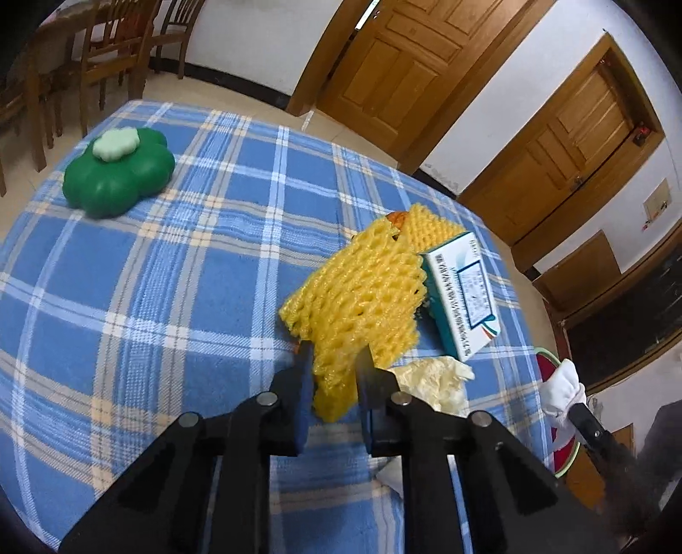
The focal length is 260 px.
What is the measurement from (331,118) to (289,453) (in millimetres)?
2136

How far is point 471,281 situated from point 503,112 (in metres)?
1.662

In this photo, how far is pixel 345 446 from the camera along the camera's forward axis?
12.5 centimetres

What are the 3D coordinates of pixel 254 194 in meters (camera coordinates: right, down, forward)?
(-0.066, -0.070, 0.193)

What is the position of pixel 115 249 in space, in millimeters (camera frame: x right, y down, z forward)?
(-138, -20, 119)

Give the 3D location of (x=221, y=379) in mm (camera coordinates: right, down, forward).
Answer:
(-59, 50, 117)

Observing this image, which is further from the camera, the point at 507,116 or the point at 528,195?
the point at 528,195

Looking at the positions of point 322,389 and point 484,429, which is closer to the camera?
point 484,429

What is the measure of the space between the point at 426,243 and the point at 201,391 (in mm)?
179

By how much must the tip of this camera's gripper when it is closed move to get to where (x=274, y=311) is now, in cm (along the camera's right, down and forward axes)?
(-3.7, -1.7, 2.0)

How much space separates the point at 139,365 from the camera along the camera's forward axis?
99 millimetres

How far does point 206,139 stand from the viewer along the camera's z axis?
0.672 feet

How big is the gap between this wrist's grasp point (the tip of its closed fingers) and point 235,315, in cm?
6.0

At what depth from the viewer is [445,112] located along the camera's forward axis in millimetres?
1277

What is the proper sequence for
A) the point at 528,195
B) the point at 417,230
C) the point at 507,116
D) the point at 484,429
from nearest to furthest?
the point at 484,429, the point at 417,230, the point at 507,116, the point at 528,195

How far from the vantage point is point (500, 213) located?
73.51 inches

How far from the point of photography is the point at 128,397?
8.8 centimetres

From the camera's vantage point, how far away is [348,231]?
21.9 centimetres

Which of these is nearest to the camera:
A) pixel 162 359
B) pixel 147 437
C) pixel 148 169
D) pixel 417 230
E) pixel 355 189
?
pixel 147 437

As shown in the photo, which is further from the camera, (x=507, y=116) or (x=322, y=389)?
(x=507, y=116)

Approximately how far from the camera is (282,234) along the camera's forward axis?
0.185m

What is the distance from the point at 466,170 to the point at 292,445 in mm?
1861

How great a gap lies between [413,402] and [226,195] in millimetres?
184

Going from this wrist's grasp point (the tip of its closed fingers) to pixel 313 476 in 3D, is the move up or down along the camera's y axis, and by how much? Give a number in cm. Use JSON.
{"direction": "down", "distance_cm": 6.6}

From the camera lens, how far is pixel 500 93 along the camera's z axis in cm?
102.4

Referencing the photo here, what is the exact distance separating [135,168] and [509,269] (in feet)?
7.492

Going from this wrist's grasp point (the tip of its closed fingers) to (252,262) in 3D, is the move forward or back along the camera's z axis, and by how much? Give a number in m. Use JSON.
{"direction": "forward", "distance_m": 0.030}
